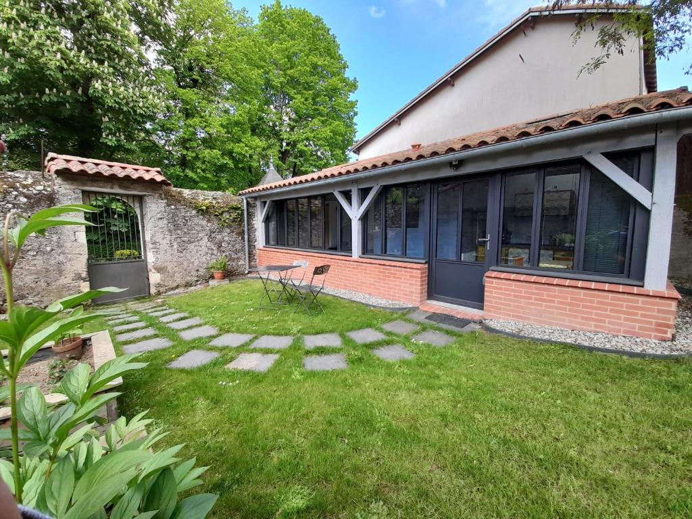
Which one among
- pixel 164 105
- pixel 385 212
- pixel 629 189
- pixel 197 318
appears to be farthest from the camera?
pixel 164 105

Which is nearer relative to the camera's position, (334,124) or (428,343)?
(428,343)

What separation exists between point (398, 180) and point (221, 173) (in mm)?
9629

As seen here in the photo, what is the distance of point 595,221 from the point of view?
352 centimetres

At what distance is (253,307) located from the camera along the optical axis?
5188 millimetres

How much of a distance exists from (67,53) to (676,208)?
15689 millimetres

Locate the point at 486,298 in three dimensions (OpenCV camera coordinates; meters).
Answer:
(2.13, 0.59, 4.20)

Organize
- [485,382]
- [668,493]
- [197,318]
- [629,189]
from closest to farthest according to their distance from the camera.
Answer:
[668,493] → [485,382] → [629,189] → [197,318]

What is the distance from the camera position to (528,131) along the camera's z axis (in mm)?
3406

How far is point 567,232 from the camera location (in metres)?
3.71

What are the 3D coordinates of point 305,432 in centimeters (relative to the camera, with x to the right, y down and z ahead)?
(-30, 128, 204)

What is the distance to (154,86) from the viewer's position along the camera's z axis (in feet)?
32.1

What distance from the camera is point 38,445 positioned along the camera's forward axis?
87 cm

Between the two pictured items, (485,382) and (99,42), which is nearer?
(485,382)

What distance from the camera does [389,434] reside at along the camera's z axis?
2008 mm

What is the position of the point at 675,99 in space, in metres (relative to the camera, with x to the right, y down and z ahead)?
(3.23, -1.57, 2.71)

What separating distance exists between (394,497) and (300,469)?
0.59m

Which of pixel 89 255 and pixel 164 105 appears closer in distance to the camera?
pixel 89 255

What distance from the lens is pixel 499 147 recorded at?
3.60 metres

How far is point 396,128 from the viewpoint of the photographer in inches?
355

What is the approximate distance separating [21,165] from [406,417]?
12845 millimetres

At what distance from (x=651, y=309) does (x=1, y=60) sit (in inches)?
543

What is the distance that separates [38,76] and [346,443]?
38.3 feet
